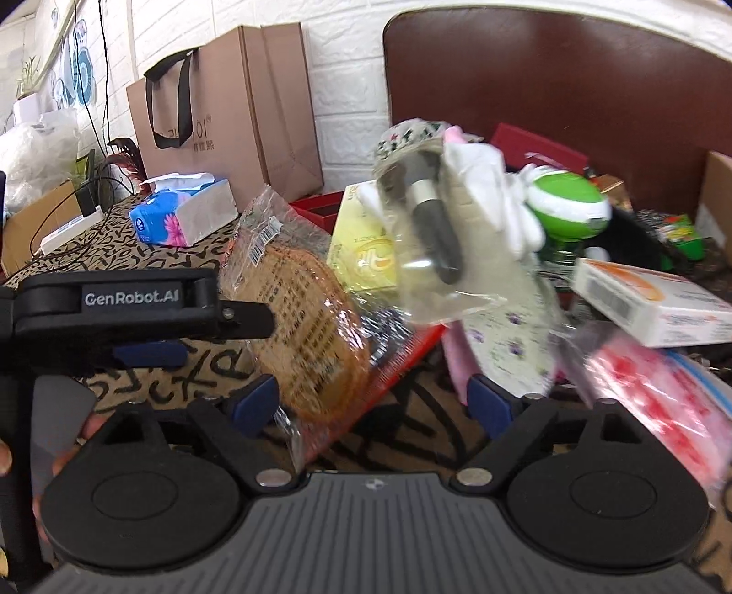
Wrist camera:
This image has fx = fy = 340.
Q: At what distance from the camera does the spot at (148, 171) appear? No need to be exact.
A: 48 cm
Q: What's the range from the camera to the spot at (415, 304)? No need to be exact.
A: 15 cm
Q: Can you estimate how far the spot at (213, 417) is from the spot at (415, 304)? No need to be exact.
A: 9 cm
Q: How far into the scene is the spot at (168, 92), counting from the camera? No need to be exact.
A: 36 cm
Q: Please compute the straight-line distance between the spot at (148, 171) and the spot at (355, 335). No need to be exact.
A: 57 cm
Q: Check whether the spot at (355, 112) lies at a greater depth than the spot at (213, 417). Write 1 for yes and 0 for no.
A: 1
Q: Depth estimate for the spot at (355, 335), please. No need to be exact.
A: 16 cm
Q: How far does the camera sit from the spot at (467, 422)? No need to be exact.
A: 16 cm
